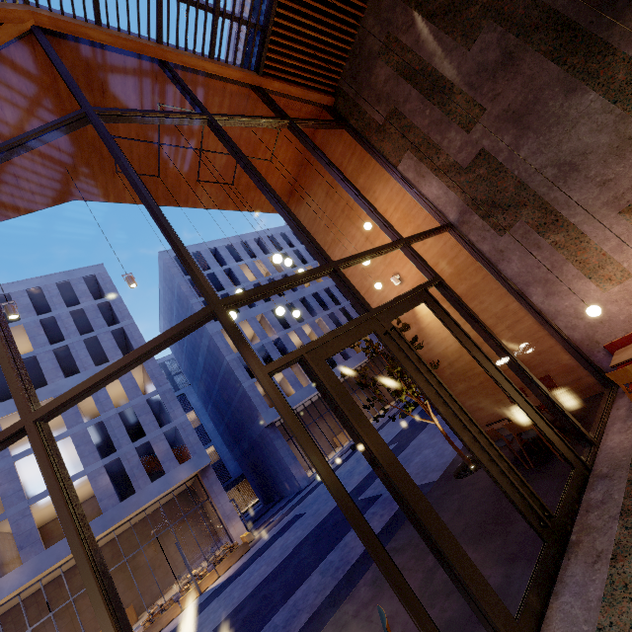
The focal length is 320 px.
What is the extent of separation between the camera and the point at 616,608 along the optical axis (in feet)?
9.20

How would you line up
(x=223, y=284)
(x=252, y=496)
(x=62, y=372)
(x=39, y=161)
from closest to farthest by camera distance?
(x=39, y=161), (x=62, y=372), (x=223, y=284), (x=252, y=496)

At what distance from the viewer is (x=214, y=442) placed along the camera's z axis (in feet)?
158

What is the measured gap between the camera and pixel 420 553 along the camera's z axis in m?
5.64

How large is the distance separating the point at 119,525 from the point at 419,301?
1054 inches

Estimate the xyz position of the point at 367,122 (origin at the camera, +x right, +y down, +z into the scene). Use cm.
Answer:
(133, -494, 808)

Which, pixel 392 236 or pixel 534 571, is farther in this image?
pixel 392 236

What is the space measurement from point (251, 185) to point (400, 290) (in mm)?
5836

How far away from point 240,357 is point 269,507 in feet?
50.1

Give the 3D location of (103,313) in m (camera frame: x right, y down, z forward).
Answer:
(-19.66, -0.23, 29.19)

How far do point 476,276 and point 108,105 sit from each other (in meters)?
9.30

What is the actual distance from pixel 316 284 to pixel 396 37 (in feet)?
106

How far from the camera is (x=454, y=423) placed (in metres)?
4.15

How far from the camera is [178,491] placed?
26984 mm

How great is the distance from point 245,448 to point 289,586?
26.3 m

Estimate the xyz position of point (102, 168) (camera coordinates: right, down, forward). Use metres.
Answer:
(-5.56, -3.84, 8.22)

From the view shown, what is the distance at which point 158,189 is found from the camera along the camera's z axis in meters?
9.23

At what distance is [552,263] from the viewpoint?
6230 mm

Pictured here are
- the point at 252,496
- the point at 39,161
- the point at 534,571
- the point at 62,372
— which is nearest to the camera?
the point at 534,571

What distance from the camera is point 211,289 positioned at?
386 centimetres

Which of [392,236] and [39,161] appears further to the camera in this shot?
[39,161]

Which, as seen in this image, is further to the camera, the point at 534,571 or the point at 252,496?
the point at 252,496

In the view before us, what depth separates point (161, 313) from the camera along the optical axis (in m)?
41.0
